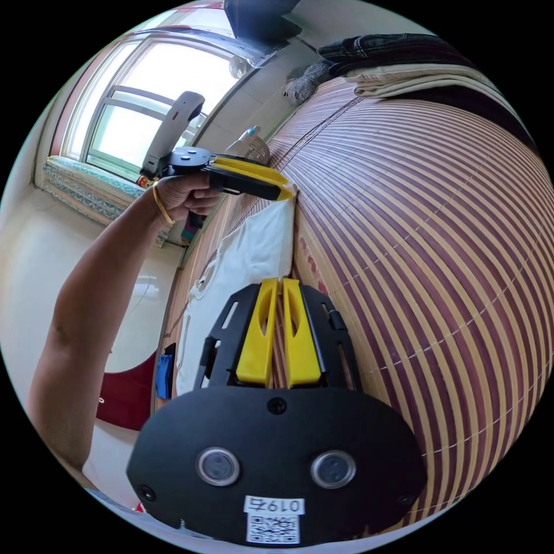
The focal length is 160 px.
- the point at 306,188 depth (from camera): 26 cm
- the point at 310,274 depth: 19 cm
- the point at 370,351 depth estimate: 11 cm
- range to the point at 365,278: 13 cm
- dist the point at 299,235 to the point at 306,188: 10 cm
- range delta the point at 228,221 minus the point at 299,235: 44 cm
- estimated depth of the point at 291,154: 40 cm
